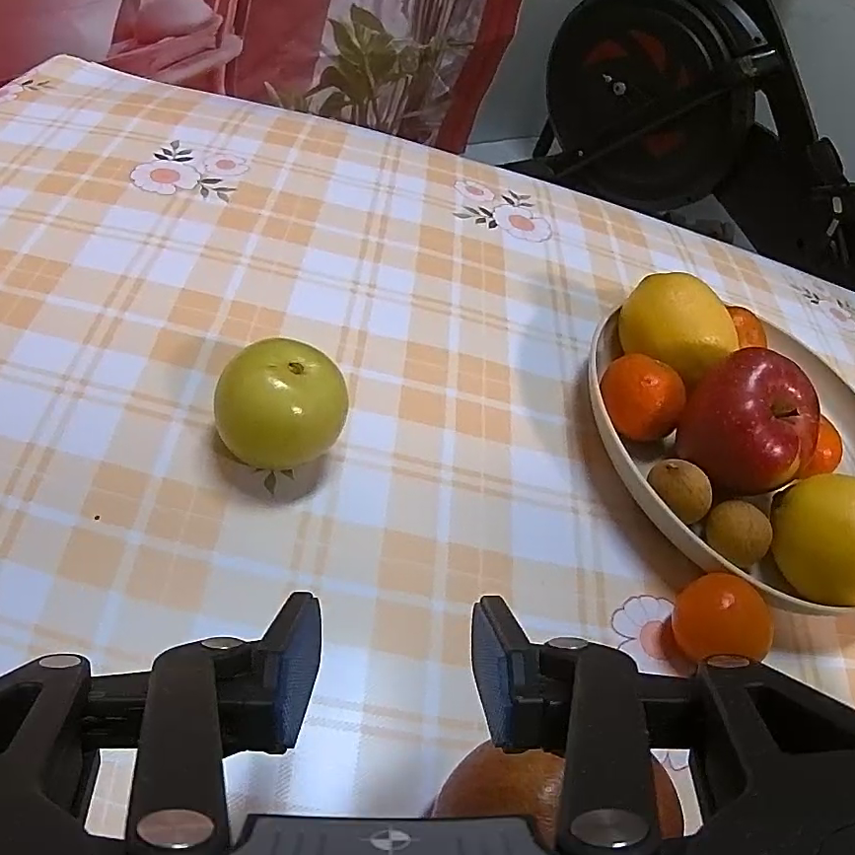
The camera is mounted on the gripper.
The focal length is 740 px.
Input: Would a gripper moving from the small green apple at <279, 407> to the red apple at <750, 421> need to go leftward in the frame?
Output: no
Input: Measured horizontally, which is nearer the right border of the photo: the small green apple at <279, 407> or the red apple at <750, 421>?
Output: the red apple
